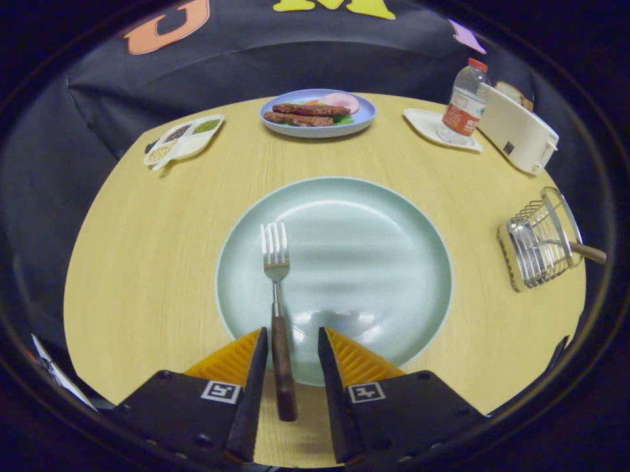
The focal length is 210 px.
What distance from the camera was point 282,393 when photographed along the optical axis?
0.099 metres

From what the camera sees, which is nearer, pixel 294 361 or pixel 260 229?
pixel 294 361

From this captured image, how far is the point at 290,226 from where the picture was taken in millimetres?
208

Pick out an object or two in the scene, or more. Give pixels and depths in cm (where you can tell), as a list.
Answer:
- fork [275, 275]: 18.3 cm
- wire cutlery holder [540, 246]
- pale green plate [396, 262]: 18.7 cm

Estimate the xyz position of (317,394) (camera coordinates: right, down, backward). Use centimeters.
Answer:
(0.7, 16.0, -13.4)

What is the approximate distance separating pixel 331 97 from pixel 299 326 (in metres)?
0.451

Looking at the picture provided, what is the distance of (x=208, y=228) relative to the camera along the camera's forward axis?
22.2 cm

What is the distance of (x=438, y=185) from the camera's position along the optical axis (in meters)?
0.240

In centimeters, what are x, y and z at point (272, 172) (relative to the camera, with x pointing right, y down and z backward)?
(-5.4, -9.6, -26.0)

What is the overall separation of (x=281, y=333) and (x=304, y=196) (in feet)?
0.491

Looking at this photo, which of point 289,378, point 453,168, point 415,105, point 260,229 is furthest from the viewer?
point 415,105

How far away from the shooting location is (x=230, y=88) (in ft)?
1.365

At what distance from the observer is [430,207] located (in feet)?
0.735

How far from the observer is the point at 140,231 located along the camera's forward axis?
0.226 m

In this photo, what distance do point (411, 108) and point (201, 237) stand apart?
478mm

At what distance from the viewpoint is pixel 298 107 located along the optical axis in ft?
0.936

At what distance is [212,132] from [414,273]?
15.39 inches
